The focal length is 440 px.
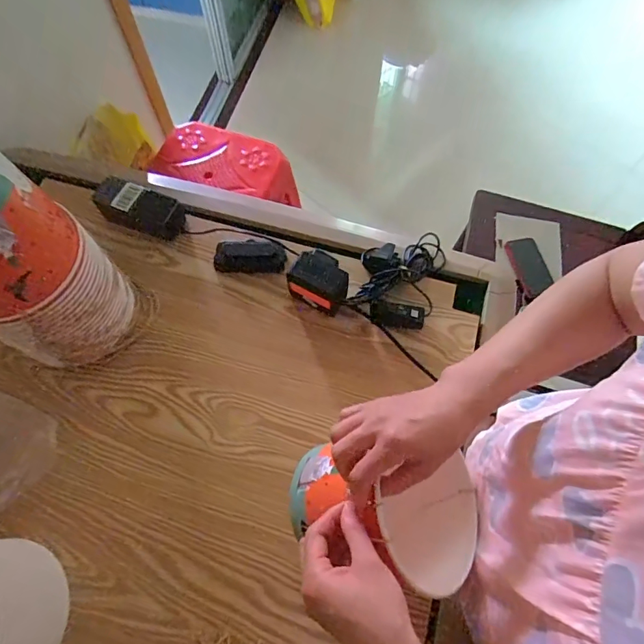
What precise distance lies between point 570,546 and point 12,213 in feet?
1.788

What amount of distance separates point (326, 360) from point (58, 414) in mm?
365

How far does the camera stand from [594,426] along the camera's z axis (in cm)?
29.9

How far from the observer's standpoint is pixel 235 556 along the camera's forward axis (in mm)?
521

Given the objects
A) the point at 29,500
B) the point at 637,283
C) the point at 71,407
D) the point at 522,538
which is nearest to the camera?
the point at 637,283

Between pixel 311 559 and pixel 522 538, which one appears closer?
pixel 311 559

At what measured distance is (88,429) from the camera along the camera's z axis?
22.73 inches

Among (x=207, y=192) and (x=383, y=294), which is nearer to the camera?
(x=383, y=294)

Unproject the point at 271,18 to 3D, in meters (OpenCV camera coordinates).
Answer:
(-0.277, -1.668, 2.403)

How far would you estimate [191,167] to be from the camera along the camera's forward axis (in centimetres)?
100.2

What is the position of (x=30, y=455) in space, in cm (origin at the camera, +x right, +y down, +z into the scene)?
(-36.6, 16.7, 54.9)

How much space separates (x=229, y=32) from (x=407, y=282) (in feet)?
6.391

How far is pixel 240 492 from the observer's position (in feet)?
1.811

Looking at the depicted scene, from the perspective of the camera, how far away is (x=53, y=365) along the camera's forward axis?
1.994 ft

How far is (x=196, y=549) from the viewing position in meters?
0.524

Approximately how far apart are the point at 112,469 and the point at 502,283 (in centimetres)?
61.9

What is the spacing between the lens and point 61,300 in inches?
19.55

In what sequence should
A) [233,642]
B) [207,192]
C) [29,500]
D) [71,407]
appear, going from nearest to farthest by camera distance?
[233,642], [29,500], [71,407], [207,192]

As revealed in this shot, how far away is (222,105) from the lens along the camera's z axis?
2.138m

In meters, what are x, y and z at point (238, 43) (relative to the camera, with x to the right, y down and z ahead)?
(-0.400, -1.332, 2.095)

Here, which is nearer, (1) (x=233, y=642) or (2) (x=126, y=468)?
(1) (x=233, y=642)

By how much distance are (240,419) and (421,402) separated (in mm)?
298

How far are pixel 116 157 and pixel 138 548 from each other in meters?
1.024
